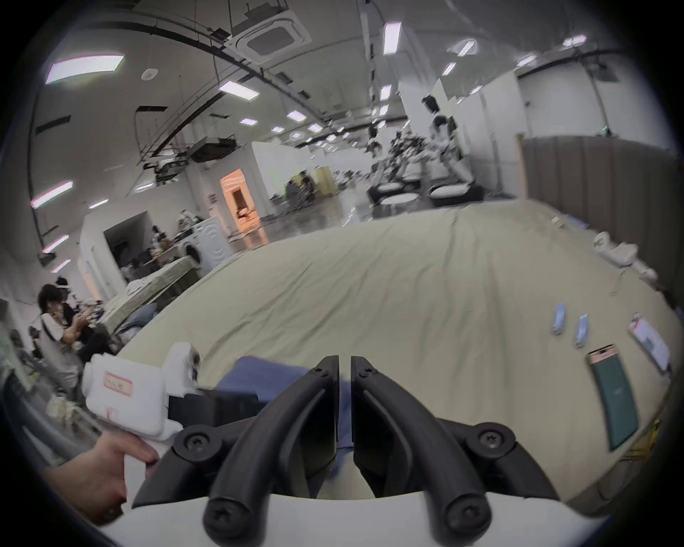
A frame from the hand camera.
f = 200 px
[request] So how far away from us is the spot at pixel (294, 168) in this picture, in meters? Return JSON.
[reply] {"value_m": 7.228}
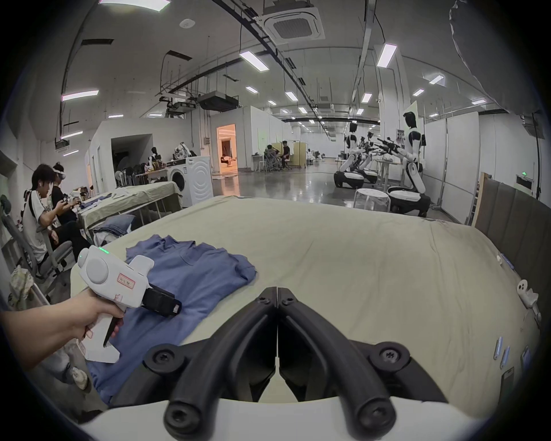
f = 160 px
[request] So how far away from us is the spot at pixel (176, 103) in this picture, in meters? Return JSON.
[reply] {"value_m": 4.915}
